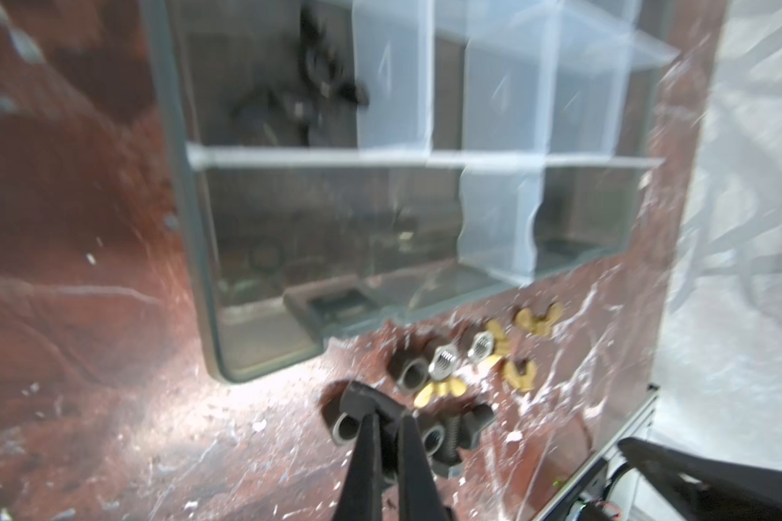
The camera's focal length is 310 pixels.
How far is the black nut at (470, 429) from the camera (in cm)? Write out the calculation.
Actual size ≈ 3.9 cm
Edge pixels: (460, 447), (486, 404)
Size in pixels = √((486 - 460)² + (447 - 404)²) = 50 px
Depth = focal length × actual size / size in pixels = 310 × 3.9 / 50 = 24.2 cm
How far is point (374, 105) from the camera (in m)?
0.131
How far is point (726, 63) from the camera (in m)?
0.448
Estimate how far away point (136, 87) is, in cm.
10.7
